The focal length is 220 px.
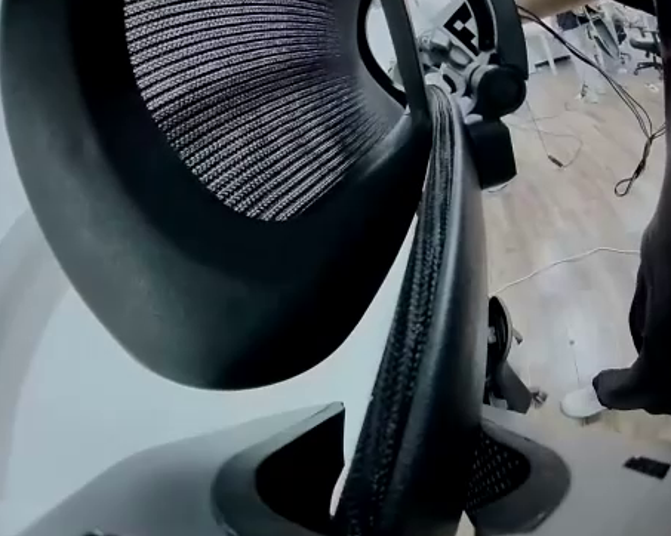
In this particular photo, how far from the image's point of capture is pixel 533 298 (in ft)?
2.636

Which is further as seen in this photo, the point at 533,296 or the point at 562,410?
the point at 533,296

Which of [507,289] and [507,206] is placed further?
[507,206]

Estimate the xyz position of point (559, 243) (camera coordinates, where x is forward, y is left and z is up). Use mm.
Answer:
(814, -1158, 162)

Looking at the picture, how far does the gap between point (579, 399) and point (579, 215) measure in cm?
99.4

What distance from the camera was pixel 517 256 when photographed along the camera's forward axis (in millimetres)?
980

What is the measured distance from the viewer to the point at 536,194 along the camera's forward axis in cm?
106.9

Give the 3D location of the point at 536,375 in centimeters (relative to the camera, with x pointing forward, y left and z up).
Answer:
(63.1, -82.9, -45.2)

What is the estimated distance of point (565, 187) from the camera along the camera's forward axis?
0.923 meters

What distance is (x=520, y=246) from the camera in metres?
0.996

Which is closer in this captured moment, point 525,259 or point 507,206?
point 525,259

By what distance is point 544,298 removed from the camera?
0.762 metres

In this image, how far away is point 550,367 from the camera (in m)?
0.601

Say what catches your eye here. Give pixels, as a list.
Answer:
- mesh (239,73)

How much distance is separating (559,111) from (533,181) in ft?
4.126

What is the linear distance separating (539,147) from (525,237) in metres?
1.030

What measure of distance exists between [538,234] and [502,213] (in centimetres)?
32.4

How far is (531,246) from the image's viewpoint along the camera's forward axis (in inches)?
37.11
